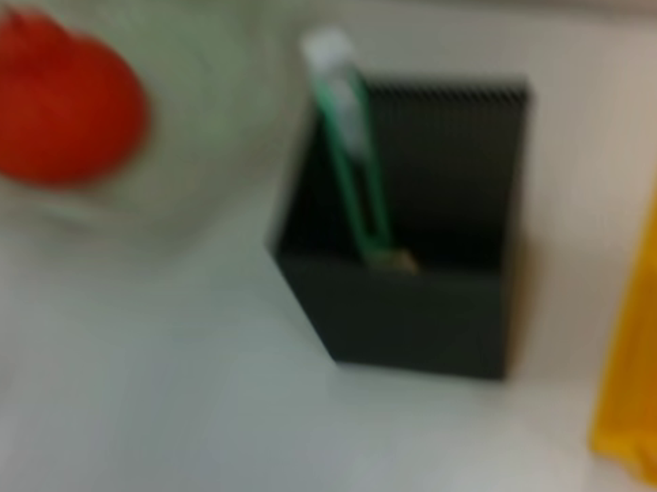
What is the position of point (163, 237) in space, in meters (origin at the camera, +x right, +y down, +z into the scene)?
(-0.080, -0.004, 0.403)

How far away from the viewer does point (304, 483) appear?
32.8cm

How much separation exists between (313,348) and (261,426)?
39 mm

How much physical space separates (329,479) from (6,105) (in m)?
0.220

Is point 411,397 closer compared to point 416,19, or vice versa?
point 411,397

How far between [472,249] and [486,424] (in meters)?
0.074

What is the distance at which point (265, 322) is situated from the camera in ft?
1.207

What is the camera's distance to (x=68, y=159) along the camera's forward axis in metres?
0.383

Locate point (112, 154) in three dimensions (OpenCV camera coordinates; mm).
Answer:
(-103, -44, 395)

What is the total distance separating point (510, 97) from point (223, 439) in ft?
0.598

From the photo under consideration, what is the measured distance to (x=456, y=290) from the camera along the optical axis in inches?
9.66

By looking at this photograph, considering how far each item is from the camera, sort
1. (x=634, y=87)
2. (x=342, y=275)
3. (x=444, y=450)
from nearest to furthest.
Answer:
(x=342, y=275), (x=444, y=450), (x=634, y=87)

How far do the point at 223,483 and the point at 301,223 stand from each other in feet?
0.407

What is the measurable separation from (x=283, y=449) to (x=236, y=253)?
99 mm

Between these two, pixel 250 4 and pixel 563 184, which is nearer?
pixel 563 184

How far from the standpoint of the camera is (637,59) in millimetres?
394

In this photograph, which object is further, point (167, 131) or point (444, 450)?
point (167, 131)

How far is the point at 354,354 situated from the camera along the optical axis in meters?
0.317

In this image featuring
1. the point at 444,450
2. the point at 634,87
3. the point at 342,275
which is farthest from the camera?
the point at 634,87

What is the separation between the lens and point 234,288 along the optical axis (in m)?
0.380

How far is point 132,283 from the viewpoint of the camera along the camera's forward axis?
0.394m

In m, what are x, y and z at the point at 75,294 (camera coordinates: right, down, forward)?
(-0.121, 0.023, 0.397)

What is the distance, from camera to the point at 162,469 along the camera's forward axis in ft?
1.127
